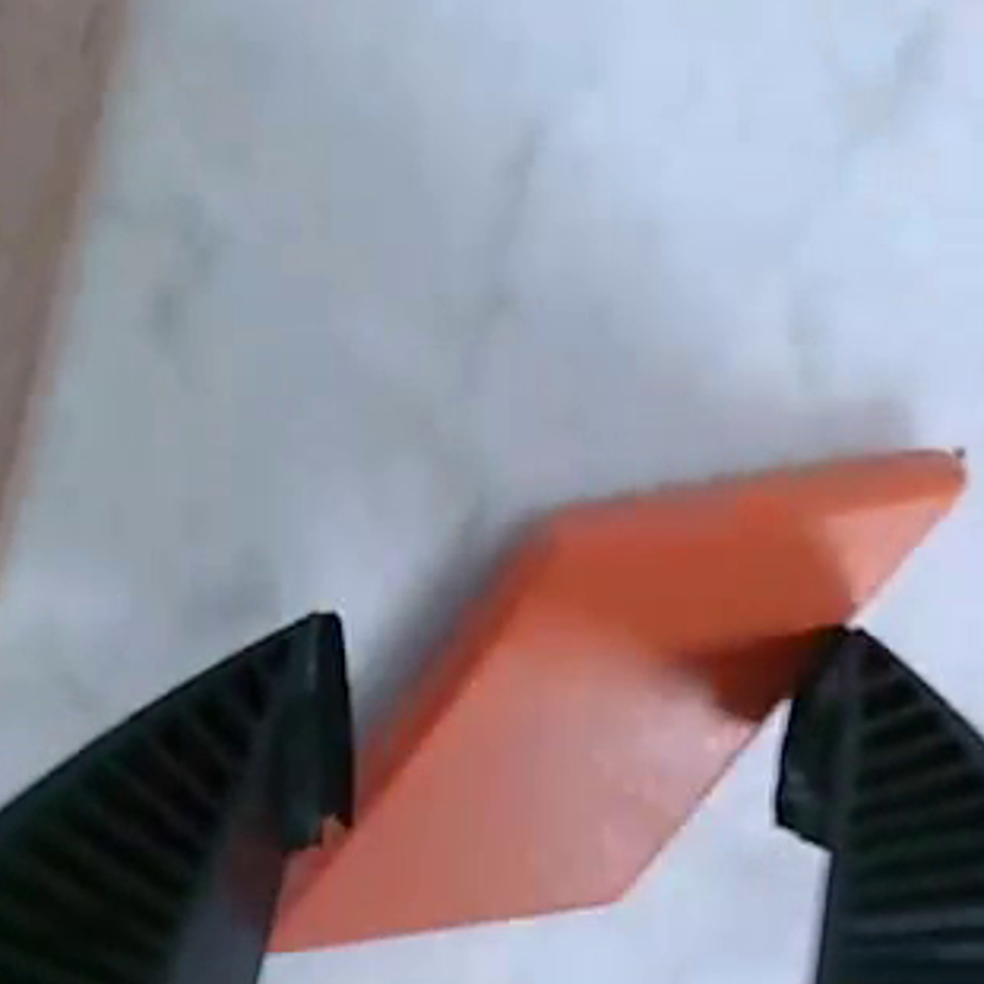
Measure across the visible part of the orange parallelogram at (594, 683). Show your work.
Actual size ≈ 2.6 cm
Edge pixels: (485, 591), (712, 783)
Size in pixels = √((712 − 485)² + (783 − 591)²) = 297 px
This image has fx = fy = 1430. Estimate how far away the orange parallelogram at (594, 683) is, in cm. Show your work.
Distance = focal length × actual size ÷ size in pixels = 1430 × 2.6 ÷ 297 = 12.5 cm
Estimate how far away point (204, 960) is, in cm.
9.6
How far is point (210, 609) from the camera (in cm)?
12.7
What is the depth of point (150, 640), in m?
0.127
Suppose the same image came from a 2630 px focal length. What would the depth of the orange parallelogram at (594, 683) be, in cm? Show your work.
Distance = focal length × actual size ÷ size in pixels = 2630 × 2.6 ÷ 297 = 23.0 cm
